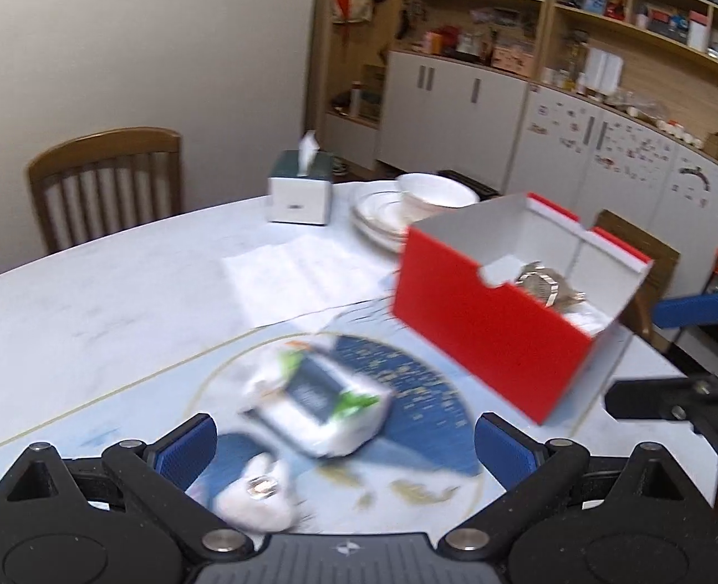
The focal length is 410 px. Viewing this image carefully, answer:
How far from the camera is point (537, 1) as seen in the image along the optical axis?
5.386 feet

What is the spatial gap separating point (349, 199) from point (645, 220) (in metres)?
1.651

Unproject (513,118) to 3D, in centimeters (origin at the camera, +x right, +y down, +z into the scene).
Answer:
(82.5, -93.3, 197.9)

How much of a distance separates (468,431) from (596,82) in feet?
7.346

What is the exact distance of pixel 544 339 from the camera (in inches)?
12.68

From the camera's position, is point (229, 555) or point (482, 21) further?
point (482, 21)

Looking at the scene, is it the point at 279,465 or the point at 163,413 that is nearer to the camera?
the point at 279,465

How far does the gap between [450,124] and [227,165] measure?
1512mm

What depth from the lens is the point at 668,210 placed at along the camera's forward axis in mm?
1501

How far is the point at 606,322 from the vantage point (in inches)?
19.95

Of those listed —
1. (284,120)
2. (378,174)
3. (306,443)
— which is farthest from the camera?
(378,174)

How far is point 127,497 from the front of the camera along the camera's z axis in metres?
0.071

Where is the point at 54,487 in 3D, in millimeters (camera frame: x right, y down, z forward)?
(-66, 41, 64)

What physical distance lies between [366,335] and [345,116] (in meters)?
2.857

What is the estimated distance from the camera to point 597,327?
0.460 m

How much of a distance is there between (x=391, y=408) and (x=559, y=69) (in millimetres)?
2269

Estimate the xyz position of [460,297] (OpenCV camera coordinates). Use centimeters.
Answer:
(9.5, 0.4, 38.1)

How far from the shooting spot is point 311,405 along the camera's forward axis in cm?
31.0

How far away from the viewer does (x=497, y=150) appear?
2122mm

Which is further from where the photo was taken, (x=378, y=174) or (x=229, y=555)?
(x=378, y=174)

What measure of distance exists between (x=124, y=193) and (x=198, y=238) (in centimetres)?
71.6

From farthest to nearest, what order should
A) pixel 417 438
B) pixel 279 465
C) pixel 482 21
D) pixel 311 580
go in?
1. pixel 482 21
2. pixel 417 438
3. pixel 279 465
4. pixel 311 580

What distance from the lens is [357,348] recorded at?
0.412 metres
